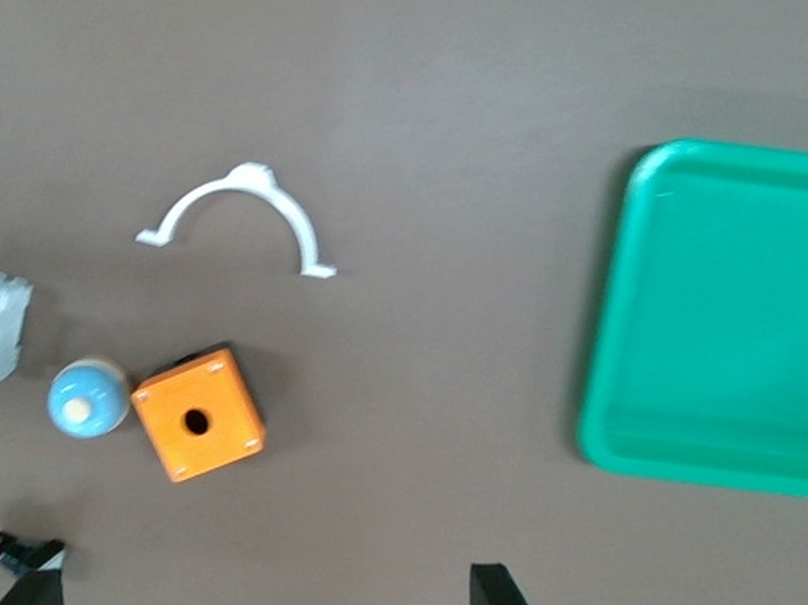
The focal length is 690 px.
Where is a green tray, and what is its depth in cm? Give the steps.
Location: (733, 370)
Endpoints: (726, 484), (767, 148)
Size in the image = sqrt((767 - 726)^2 + (484 - 148)^2) = 338 px
Real size: about 26.4 cm
Depth = focal length * real size / size in the image = 690 * 26.4 / 338 = 53.9 cm
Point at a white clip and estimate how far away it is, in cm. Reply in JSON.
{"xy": [250, 177], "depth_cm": 52.4}
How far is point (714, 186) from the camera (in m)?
0.53
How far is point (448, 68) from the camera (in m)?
0.52
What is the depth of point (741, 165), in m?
0.51
